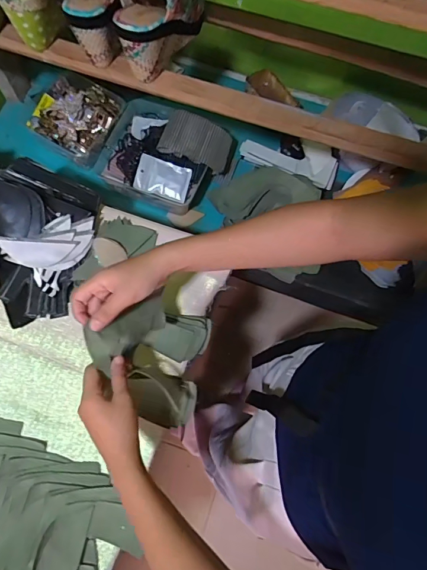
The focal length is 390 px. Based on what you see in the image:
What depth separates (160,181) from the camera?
71.3cm

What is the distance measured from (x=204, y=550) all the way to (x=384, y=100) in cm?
87.9

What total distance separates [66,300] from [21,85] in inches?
21.00

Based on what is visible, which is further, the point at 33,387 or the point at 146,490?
the point at 33,387

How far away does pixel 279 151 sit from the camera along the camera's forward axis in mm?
794

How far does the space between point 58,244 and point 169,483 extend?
2.947ft

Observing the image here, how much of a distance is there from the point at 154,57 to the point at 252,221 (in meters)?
0.281

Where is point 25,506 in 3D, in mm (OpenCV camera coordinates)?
(-241, 284, 496)

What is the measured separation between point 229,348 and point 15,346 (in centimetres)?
86.3

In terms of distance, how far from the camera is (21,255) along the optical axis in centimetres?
53.7

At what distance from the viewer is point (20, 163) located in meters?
0.604

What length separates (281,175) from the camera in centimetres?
76.8

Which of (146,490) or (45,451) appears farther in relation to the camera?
(45,451)

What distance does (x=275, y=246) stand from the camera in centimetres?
42.6

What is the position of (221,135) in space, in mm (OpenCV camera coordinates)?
(15, -291, 754)

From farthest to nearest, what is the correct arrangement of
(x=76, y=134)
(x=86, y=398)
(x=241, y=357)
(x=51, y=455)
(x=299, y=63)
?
(x=241, y=357) → (x=299, y=63) → (x=76, y=134) → (x=51, y=455) → (x=86, y=398)

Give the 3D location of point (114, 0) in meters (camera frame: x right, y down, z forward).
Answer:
(-0.129, -0.369, 0.491)

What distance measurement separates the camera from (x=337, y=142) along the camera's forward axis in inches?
21.99

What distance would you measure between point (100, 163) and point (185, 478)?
3.103 ft

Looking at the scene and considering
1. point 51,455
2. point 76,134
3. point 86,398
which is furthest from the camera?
point 76,134

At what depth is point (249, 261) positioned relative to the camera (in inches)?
17.39

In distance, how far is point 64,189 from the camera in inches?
23.70

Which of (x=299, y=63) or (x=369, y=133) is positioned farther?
(x=299, y=63)
